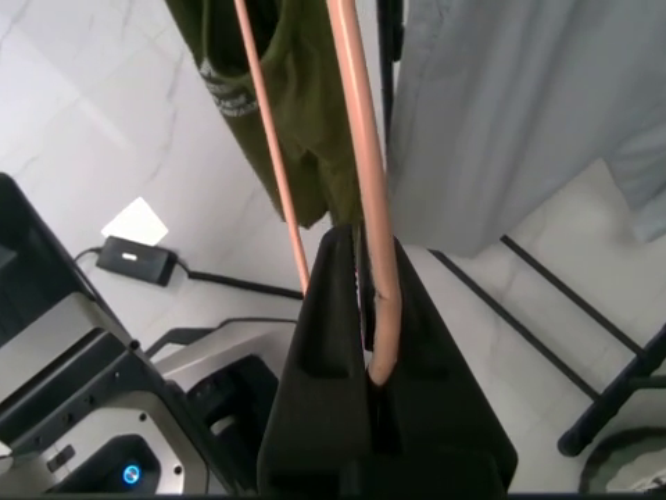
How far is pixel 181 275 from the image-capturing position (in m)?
1.199

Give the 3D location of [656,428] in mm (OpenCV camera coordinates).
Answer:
(649, 358, 911)

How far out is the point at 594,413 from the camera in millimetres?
953

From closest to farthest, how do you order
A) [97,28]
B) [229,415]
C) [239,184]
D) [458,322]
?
[229,415] < [458,322] < [239,184] < [97,28]

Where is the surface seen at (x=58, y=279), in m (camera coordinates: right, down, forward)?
(-0.286, 0.031, 0.459)

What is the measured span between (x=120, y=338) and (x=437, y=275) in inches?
31.98

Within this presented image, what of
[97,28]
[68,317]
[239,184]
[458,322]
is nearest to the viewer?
[68,317]

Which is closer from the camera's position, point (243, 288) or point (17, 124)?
point (243, 288)

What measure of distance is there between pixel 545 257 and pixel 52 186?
1.408 m

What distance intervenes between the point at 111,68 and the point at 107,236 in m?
0.612

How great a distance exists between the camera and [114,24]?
153.3 cm

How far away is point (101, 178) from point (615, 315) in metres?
1.416

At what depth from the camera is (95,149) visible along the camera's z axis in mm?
1368

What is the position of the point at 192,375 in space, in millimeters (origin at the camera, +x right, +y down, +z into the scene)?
(-272, 241, 859)

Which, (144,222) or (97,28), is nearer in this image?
(144,222)

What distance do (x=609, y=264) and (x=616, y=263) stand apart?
0.053ft

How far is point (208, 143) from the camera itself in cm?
132.7

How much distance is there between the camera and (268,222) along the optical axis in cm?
122.3

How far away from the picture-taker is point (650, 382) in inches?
34.30

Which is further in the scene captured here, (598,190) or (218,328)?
(598,190)

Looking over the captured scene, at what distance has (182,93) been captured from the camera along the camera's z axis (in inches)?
55.11

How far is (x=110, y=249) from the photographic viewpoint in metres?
1.195

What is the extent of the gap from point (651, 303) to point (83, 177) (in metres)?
1.547
